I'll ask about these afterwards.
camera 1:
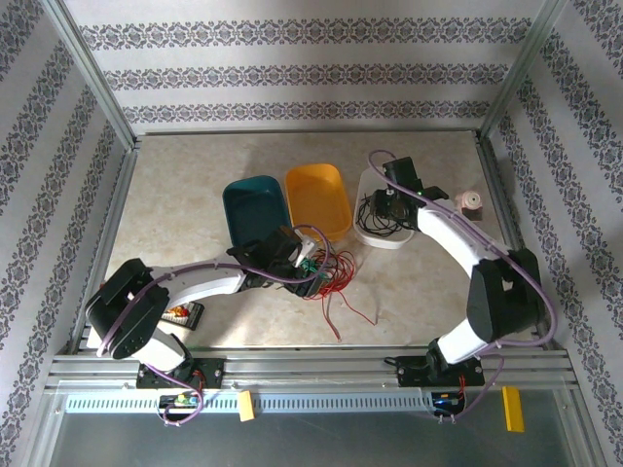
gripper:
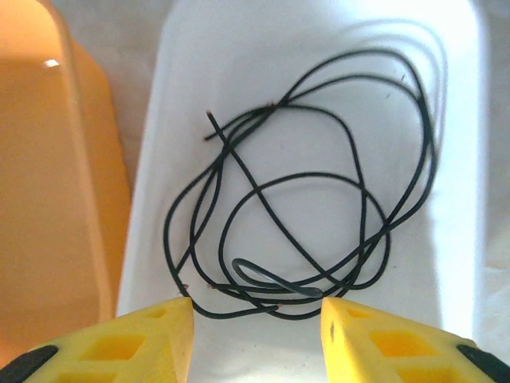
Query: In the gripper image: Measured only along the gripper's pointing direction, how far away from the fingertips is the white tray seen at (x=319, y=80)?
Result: about 16.1 cm
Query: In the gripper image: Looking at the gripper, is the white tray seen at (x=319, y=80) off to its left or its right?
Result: right
